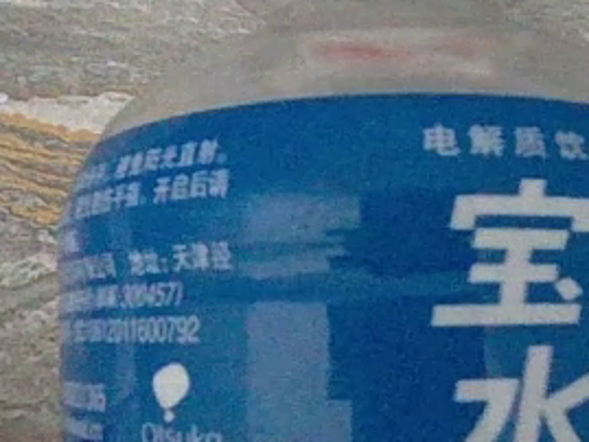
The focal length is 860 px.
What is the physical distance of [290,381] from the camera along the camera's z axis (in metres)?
0.062

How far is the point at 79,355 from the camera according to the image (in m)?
0.076

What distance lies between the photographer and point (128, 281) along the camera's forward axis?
0.071m

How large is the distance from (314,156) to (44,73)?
80 mm

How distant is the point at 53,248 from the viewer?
5.09 inches

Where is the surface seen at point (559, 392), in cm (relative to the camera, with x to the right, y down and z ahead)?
(2.0, 1.3, 6.1)

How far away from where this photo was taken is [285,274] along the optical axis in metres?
0.063

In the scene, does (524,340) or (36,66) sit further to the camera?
(36,66)

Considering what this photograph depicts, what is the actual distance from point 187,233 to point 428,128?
20mm

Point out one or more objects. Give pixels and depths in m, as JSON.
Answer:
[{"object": "blue-label bottle", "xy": [397, 346], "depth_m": 0.060}]

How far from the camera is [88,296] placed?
75 mm

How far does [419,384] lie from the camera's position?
60 millimetres

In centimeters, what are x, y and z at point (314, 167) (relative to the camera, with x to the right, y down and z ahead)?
(0.2, -0.4, 6.3)

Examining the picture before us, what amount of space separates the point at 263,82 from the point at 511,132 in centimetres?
2.1

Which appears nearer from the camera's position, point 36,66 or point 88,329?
point 88,329

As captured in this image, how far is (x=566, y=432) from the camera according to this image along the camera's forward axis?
0.200ft
